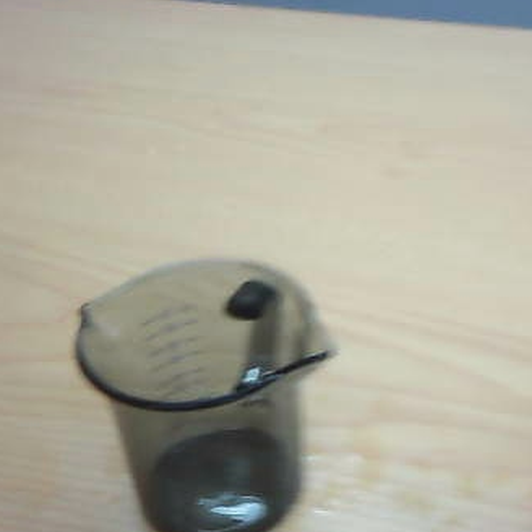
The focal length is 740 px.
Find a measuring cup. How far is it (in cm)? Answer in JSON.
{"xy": [200, 347], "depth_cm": 21.2}
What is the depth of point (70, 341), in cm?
27.5
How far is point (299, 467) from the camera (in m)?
0.21
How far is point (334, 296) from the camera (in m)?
0.29
